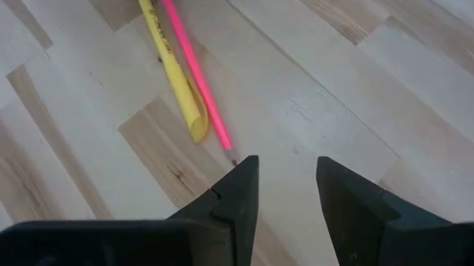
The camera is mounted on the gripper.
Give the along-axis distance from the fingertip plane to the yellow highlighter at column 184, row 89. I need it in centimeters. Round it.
The yellow highlighter at column 184, row 89: 10 cm.
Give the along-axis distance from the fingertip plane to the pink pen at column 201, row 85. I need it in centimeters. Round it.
The pink pen at column 201, row 85: 10 cm.
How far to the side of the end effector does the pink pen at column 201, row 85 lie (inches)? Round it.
Looks like 2 in left.
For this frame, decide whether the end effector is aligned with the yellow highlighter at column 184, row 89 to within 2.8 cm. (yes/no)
No.
